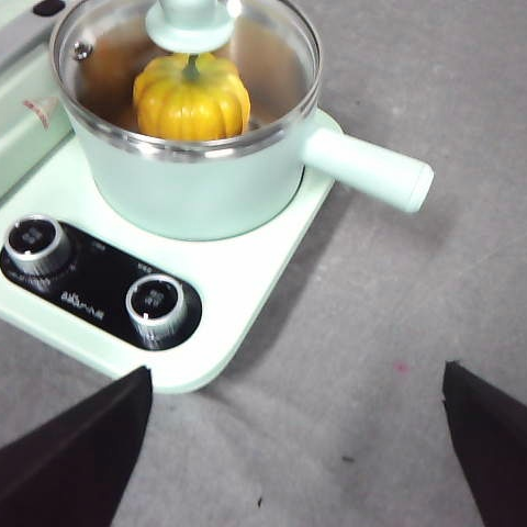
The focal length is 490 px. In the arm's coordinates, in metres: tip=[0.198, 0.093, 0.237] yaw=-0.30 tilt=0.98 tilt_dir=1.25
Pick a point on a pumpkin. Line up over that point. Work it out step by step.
Pumpkin: at (190, 98)
Where the gripper would land: (279, 516)
Gap right in the image ≈ -0.070 m
Gap up in the image ≈ 0.232 m
Image right, in the arm's axes = (cos(yaw), sin(yaw)) = (cos(-0.30), sin(-0.30)) = (0.955, -0.296)
Image up, in the arm's axes = (-sin(yaw), cos(yaw)) = (0.296, 0.955)
Move = gap right × image right + gap up × image up = -0.070 × (0.955, -0.296) + 0.232 × (0.296, 0.955) = (0.002, 0.242) m
Goal = tip + move = (0.198, 0.093) + (0.002, 0.242) = (0.200, 0.335) m
Length of the move = √(0.002² + 0.242²) = 0.242 m
Lined up to begin with (within 0.02 m)? 0.242 ≥ 0.02, so no
